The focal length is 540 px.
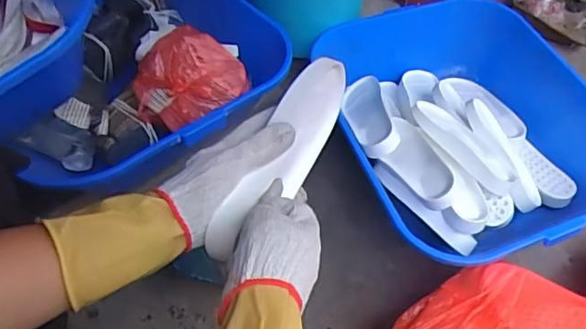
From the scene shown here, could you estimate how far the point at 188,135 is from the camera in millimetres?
897

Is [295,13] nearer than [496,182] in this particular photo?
No

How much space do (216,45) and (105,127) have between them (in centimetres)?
24.4

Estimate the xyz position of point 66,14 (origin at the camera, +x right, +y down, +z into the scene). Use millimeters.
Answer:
(-360, -242, 893)

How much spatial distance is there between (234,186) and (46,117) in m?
0.541

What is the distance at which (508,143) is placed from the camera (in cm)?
111.6

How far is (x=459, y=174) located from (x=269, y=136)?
22.58 inches

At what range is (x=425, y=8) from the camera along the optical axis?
1.177 m

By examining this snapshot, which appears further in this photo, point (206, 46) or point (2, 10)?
point (206, 46)

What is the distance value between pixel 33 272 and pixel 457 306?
1.968 feet

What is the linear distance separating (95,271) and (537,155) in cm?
96.3

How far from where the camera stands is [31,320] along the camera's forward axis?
447mm

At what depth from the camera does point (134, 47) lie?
1.091m

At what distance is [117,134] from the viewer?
98.0 centimetres

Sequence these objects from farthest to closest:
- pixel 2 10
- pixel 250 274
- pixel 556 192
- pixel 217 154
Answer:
pixel 556 192
pixel 2 10
pixel 217 154
pixel 250 274

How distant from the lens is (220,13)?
1.121 metres

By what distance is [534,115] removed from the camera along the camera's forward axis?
1.235 meters

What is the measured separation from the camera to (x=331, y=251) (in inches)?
41.25

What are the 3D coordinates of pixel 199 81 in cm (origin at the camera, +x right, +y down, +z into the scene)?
(-15.8, -14.1, 93.6)

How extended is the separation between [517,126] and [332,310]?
0.575 m

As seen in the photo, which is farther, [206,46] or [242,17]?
[242,17]

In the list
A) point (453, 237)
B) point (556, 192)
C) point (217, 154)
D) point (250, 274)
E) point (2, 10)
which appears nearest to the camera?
point (250, 274)

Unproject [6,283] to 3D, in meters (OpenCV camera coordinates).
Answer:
(-0.211, 0.087, 0.430)
